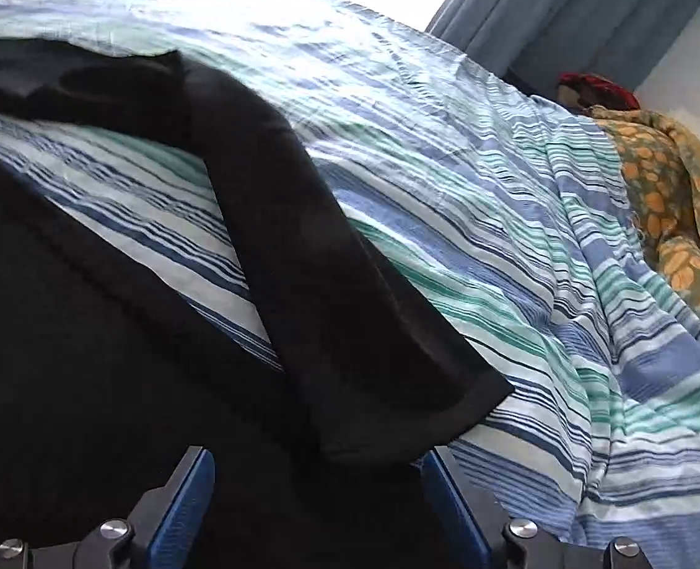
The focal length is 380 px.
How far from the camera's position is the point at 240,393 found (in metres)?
0.148

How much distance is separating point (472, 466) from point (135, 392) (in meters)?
0.166

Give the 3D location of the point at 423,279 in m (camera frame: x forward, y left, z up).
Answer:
(0.264, -0.051, 0.004)

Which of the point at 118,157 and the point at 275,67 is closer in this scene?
the point at 118,157

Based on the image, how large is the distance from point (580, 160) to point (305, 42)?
0.574 metres

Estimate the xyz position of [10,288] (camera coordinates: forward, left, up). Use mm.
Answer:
(127, 158, 7)

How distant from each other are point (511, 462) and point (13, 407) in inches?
9.67

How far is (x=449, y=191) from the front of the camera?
15.13 inches

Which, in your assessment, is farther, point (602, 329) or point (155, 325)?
point (602, 329)

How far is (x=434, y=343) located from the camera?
0.201 meters

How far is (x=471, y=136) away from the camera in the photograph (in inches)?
23.63

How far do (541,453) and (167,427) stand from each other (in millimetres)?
205

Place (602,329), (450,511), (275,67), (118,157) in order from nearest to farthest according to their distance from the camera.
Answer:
(450,511), (118,157), (602,329), (275,67)

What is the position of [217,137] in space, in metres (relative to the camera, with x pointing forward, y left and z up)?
(0.232, 0.085, 0.102)

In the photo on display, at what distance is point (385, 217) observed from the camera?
31.1 cm

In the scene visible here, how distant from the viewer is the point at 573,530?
186 millimetres

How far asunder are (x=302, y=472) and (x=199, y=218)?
0.504 ft

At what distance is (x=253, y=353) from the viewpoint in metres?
0.168

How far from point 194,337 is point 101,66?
0.936ft

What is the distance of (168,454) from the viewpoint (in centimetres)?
11.9

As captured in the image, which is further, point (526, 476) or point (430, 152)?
point (430, 152)

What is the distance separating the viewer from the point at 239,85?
0.860 feet

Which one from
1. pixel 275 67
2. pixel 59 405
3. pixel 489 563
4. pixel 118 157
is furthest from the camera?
pixel 275 67
